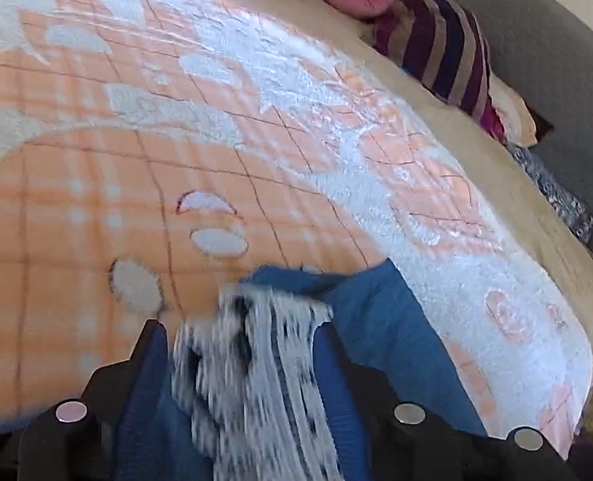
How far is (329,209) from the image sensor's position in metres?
0.326

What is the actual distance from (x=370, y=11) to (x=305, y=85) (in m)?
0.932

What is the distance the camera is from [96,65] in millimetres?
274

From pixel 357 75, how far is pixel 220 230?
453 millimetres

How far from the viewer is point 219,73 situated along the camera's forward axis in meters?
0.373

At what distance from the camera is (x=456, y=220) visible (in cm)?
45.9

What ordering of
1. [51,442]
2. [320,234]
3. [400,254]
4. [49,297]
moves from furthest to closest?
[400,254] > [320,234] > [49,297] > [51,442]

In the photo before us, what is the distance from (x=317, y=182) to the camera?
0.342 m

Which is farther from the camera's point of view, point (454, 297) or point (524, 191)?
point (524, 191)

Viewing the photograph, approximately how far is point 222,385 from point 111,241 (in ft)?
0.307

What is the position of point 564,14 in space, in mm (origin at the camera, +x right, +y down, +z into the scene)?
(1094, -859, 1208)

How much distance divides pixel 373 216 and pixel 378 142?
156 mm

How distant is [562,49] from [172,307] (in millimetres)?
1643

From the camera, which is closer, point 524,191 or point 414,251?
point 414,251

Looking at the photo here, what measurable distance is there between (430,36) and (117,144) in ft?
3.471

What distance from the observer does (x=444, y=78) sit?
1.031m

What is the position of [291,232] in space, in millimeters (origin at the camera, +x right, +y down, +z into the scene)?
(-4, -5, 280)

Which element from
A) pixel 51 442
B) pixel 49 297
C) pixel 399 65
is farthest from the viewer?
pixel 399 65

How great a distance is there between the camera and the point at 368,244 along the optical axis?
324 millimetres

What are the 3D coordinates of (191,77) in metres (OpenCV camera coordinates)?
(-0.090, -0.145, 0.340)

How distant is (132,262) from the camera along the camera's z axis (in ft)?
0.623

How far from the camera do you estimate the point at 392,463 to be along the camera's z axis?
69 millimetres

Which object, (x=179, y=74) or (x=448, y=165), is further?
(x=448, y=165)
